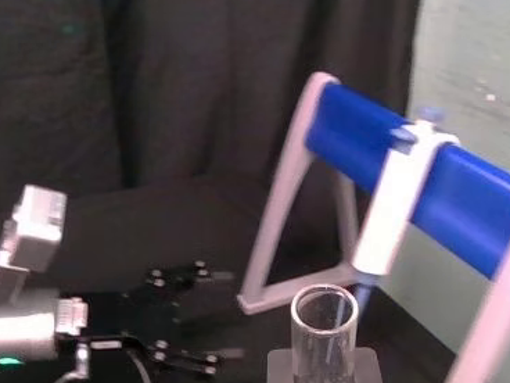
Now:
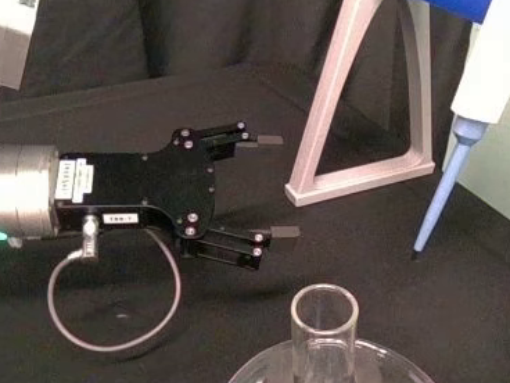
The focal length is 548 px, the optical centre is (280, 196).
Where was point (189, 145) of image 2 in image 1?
[159, 283]
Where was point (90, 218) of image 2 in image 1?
[83, 346]
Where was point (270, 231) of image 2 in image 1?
[222, 352]
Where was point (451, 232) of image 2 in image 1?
[372, 337]
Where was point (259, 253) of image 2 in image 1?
[213, 371]
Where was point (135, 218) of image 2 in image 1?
[116, 344]
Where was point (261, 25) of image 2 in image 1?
[222, 143]
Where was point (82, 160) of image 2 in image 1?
[77, 298]
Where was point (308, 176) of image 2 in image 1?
[257, 289]
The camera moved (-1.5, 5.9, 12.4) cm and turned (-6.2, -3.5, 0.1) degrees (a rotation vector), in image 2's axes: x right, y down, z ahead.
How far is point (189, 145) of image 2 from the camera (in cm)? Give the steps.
Same point in image 1: (159, 283)
Lens distortion: small
Corrected for the turn = (159, 283) rotated by (6.2, 3.5, -0.1) degrees = (195, 223)
Shift in y = 223 − 145 = 78 px
Pixels from centre = 223 − 196 = 27 px
Depth = (focal length × move down − pixels from centre × move ahead) ÷ shift = (548 × 5.9 − 27 × 12.4) ÷ 78 = (3233.2 − 334.8) ÷ 78 = 2898.4 ÷ 78 = 37.2 cm
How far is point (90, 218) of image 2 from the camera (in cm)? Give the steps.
Same point in image 1: (83, 346)
Lens distortion: small
Corrected for the turn = (83, 346) rotated by (6.2, 3.5, -0.1) degrees = (124, 282)
Shift in y = 282 − 218 = 64 px
Pixels from centre = 282 − 196 = 86 px
Depth = (focal length × move down − pixels from centre × move ahead) ÷ shift = (548 × 5.9 − 86 × 12.4) ÷ 64 = (3233.2 − 1066.4) ÷ 64 = 2166.8 ÷ 64 = 33.9 cm
